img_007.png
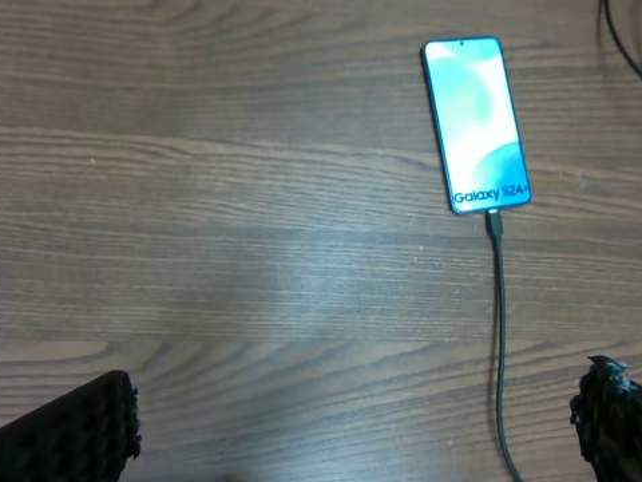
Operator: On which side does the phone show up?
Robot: right
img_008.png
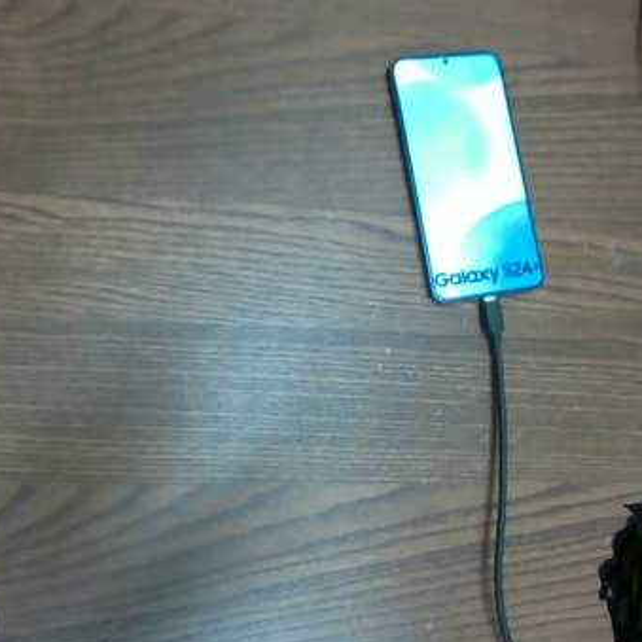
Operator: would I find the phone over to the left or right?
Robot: right
